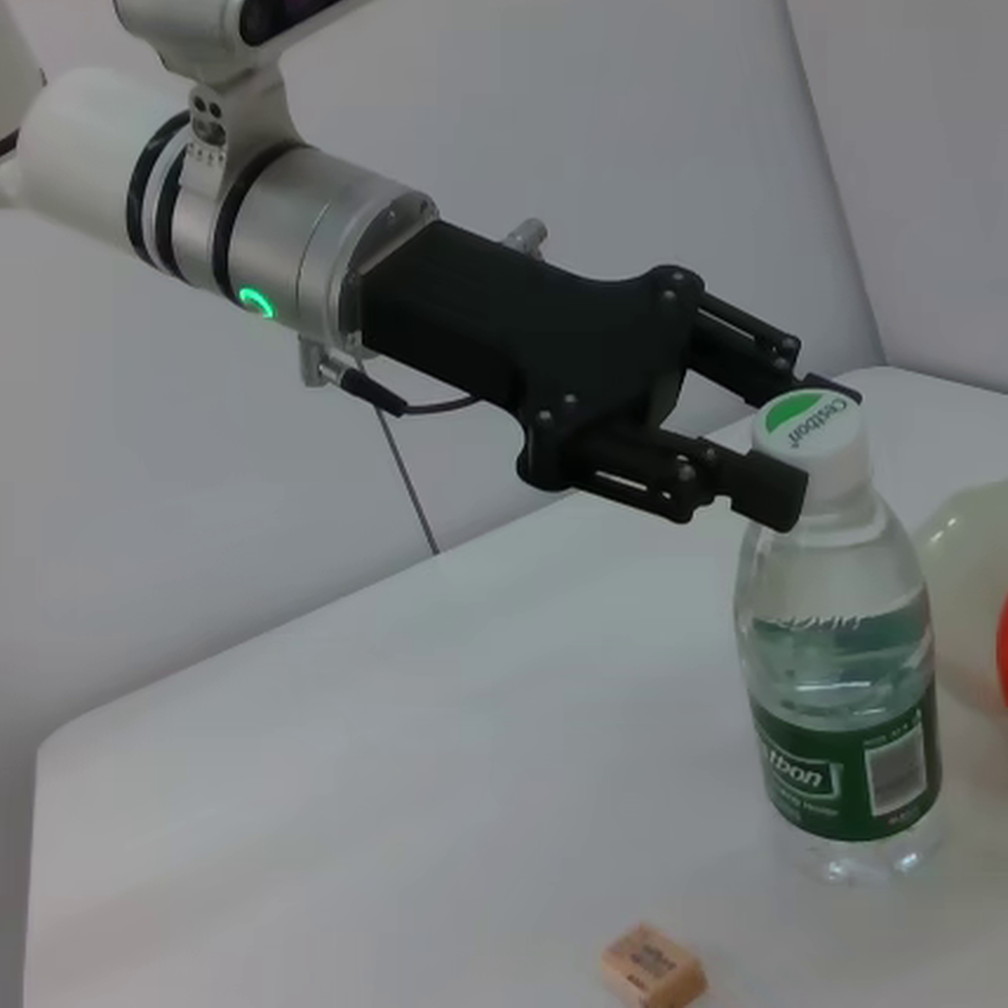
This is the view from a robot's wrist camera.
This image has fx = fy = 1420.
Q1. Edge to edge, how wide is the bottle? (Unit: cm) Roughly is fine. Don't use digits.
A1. Six centimetres.

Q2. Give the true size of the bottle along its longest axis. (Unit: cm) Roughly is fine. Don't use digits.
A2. Seventeen centimetres.

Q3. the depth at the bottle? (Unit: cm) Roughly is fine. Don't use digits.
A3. Forty-five centimetres.

